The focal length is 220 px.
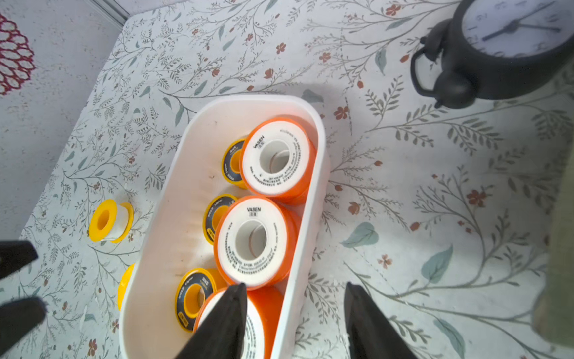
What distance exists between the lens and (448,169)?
0.189m

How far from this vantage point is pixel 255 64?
0.328 m

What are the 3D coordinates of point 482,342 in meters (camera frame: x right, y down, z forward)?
(0.137, 0.107, 0.155)

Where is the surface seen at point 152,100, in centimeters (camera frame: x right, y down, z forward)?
(-25.0, -13.8, 41.7)

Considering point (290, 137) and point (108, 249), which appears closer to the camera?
point (290, 137)

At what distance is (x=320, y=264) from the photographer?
0.213m

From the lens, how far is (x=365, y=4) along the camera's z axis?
0.891 ft

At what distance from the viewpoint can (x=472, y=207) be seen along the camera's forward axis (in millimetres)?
176

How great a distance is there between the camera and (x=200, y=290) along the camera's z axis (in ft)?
0.804

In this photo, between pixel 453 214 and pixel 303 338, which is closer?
pixel 453 214

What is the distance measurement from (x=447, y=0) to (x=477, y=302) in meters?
0.275

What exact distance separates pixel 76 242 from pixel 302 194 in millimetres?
426

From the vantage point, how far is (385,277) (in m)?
0.188

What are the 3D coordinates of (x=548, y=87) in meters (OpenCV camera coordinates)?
(0.216, -0.071, 0.174)

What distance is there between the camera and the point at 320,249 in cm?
21.7

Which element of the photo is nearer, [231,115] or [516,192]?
[516,192]

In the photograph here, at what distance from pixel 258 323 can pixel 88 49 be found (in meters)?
0.763

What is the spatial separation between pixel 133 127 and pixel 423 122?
46.8cm

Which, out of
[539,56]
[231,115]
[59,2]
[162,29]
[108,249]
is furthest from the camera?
[59,2]

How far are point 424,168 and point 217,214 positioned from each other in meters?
0.215

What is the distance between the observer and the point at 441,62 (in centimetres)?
21.2

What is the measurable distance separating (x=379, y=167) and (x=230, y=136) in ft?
0.574

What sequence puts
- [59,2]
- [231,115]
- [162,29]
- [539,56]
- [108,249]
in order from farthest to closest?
[59,2], [162,29], [108,249], [231,115], [539,56]
